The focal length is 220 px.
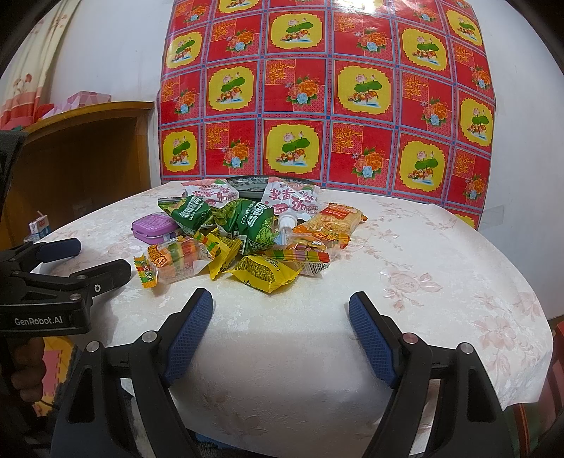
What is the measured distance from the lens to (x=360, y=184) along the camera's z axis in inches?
17.09

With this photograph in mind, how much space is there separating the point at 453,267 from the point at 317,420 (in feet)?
0.59

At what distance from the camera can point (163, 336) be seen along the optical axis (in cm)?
7.1

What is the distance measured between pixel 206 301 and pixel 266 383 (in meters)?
0.05

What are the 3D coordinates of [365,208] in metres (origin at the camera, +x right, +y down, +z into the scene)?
(0.128, -0.044, 0.317)

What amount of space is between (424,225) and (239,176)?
351 mm

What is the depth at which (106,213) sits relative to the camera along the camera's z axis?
0.27 meters

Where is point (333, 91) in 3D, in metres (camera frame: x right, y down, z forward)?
(0.103, -0.298, 0.363)

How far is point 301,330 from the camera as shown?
110 millimetres

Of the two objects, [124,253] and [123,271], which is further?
[124,253]

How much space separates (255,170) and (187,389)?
456 mm

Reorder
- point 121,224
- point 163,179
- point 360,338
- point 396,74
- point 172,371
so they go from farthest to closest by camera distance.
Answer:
point 163,179, point 396,74, point 121,224, point 360,338, point 172,371

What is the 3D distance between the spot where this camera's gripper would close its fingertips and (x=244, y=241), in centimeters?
4.7

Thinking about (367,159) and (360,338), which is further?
(367,159)

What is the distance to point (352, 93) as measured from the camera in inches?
13.97

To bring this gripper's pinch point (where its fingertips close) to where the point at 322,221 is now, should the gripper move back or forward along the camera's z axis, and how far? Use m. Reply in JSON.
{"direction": "forward", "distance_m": 0.072}

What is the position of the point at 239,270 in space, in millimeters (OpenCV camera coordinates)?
(-29, 23, 143)

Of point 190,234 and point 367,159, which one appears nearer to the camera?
point 190,234

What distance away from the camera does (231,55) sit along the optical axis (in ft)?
1.17

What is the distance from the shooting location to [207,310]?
109 mm

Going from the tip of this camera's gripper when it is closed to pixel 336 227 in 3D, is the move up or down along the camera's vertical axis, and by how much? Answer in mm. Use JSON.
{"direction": "up", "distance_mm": 45}

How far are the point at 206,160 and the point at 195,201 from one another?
1.127 feet

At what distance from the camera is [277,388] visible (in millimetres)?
77

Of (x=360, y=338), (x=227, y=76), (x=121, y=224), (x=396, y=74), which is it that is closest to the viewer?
(x=360, y=338)

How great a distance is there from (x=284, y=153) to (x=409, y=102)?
302 mm

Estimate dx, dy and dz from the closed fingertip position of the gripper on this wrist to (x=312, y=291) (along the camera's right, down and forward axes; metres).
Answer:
(0.019, 0.000, 0.012)

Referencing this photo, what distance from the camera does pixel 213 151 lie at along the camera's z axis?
47.0 centimetres
